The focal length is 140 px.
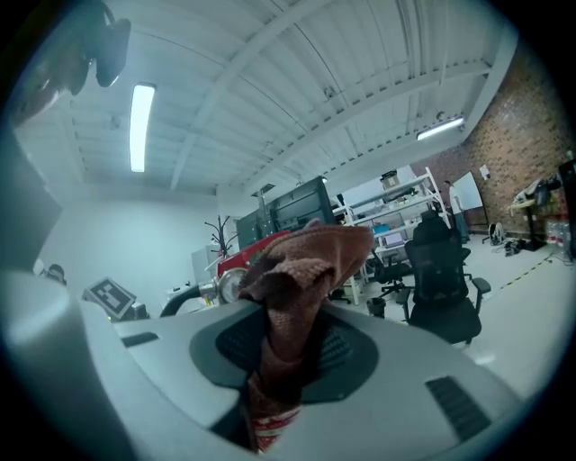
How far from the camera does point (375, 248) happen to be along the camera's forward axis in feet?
8.053

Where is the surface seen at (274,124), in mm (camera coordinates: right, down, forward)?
(-165, -1492, 1682)

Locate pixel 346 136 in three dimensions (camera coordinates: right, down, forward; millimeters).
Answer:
(1084, -1671, 2086)

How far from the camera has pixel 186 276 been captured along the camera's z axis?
1.887m

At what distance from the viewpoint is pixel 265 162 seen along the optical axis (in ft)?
8.139

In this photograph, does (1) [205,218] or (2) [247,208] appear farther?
(2) [247,208]

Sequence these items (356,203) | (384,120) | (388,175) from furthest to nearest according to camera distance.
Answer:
(356,203) > (388,175) > (384,120)

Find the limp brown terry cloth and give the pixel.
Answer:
(306, 262)

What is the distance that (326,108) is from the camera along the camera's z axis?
151.7 centimetres

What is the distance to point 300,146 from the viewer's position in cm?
205.0

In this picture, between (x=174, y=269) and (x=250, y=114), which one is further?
(x=174, y=269)

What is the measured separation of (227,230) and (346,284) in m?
2.572

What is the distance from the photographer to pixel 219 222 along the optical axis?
4.793 ft

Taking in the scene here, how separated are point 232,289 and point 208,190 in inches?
124.45

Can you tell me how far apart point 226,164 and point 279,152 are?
3.248ft

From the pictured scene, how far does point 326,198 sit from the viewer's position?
979mm

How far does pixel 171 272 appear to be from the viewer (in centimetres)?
173.2

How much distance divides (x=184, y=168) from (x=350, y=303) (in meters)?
3.706
